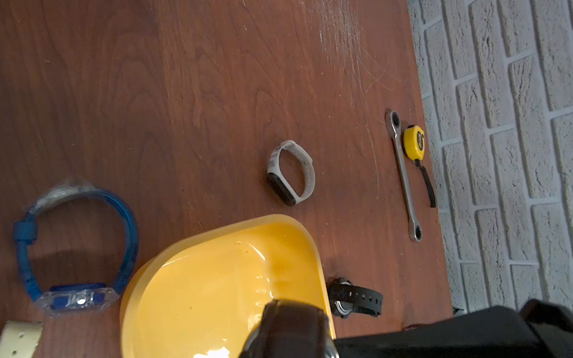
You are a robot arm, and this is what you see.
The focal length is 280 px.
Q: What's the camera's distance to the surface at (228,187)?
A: 26.8 cm
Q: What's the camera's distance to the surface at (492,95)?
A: 59.9 cm
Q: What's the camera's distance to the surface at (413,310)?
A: 48.8 cm
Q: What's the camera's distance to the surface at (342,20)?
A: 46.3 cm
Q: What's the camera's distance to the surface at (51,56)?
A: 19.1 cm
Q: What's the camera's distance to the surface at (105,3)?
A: 22.2 cm
